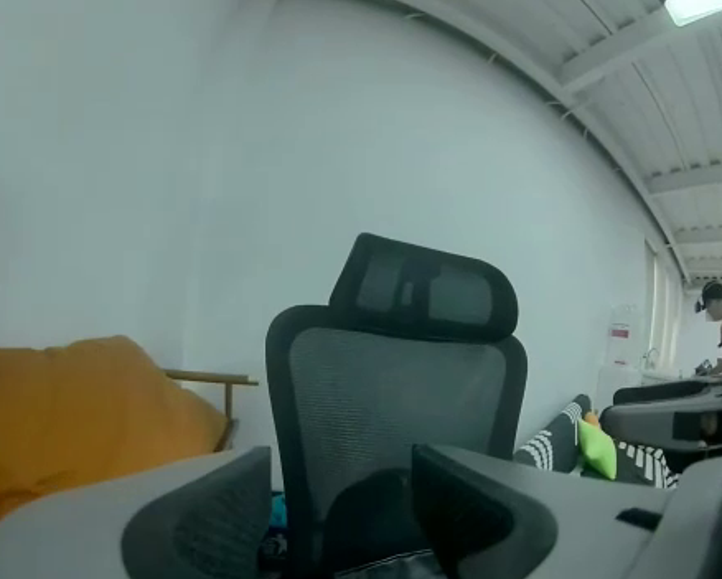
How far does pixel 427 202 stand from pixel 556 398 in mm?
1393

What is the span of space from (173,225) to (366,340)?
0.74m

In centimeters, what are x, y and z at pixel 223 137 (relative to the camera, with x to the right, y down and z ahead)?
(-47.7, -55.9, 77.2)

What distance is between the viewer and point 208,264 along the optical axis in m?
0.74

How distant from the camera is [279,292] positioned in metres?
0.81

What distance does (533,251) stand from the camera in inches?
49.40

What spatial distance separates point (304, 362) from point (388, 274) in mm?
206

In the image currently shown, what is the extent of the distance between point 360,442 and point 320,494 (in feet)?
0.35

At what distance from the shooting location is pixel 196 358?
0.69 metres

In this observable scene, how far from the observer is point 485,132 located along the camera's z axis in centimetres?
121.1

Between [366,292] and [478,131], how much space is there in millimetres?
1322

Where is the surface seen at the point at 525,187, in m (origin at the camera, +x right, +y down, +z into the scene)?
(0.931, -0.607, 1.281)

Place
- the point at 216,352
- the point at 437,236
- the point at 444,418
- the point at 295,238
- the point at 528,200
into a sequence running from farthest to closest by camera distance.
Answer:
the point at 528,200, the point at 437,236, the point at 295,238, the point at 216,352, the point at 444,418

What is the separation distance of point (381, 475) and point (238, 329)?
0.63 meters

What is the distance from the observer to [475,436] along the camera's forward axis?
1.411ft

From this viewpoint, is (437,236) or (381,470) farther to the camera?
(437,236)

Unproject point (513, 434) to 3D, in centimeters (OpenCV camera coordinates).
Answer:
(33.8, 30.3, 44.0)

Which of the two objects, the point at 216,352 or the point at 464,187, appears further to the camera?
the point at 464,187

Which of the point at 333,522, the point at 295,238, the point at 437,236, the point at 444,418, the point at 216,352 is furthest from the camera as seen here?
the point at 437,236

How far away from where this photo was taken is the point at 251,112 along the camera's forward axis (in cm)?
81.4

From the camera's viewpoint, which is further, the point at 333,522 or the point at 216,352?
the point at 216,352

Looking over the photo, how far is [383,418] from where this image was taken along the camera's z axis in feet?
1.27

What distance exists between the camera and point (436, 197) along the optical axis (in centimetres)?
106.1
